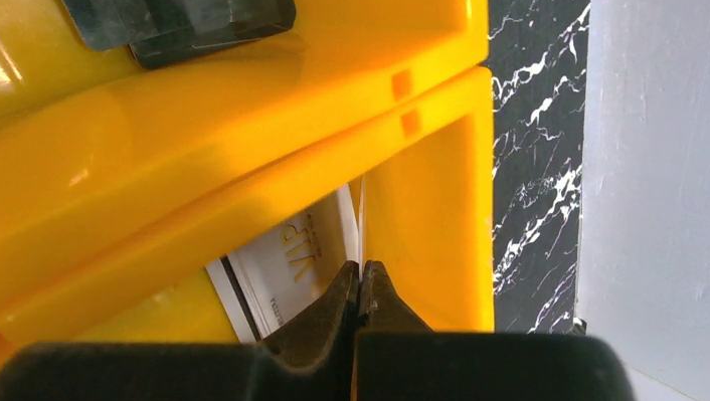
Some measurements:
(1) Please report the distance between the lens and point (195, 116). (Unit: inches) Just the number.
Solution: 3.4
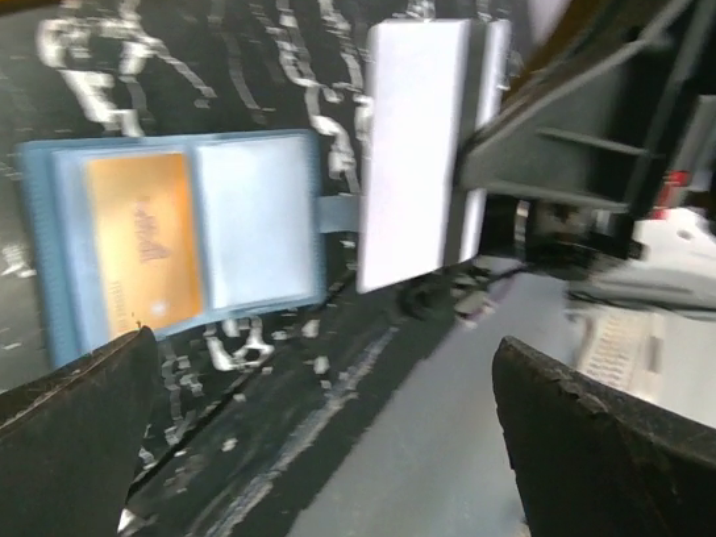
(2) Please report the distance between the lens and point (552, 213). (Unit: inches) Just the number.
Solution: 18.4
